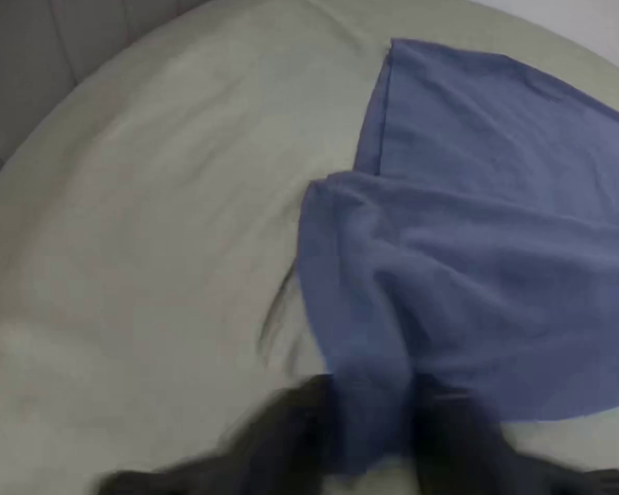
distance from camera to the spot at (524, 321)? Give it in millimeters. 131
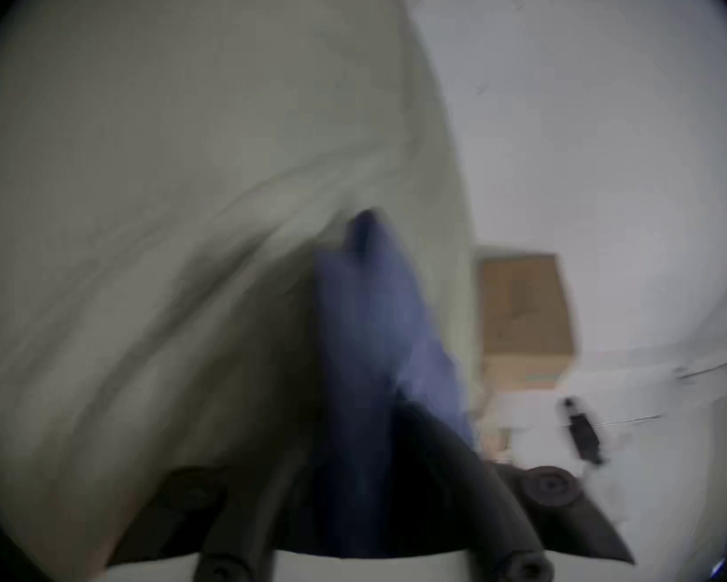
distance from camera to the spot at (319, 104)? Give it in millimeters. 111
